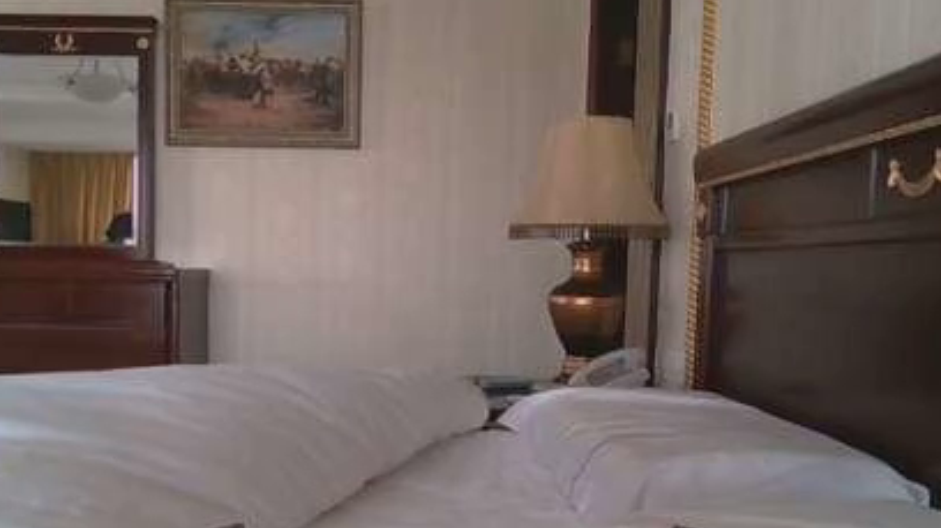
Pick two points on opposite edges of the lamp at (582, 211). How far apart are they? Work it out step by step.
Real span ≈ 55.6 cm
Edge pixels: (553, 127), (622, 323)
Apparent span = √((622 - 553)² + (323 - 127)²) = 208 px
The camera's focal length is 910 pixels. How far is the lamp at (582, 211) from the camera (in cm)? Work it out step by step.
Depth = focal length · real span / apparent span = 910 · 55.6 / 208 = 243.2 cm
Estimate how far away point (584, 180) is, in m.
2.326
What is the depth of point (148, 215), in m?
3.696
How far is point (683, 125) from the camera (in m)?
2.317
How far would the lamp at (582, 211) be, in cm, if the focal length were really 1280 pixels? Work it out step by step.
Depth = focal length · real span / apparent span = 1280 · 55.6 / 208 = 342.2 cm
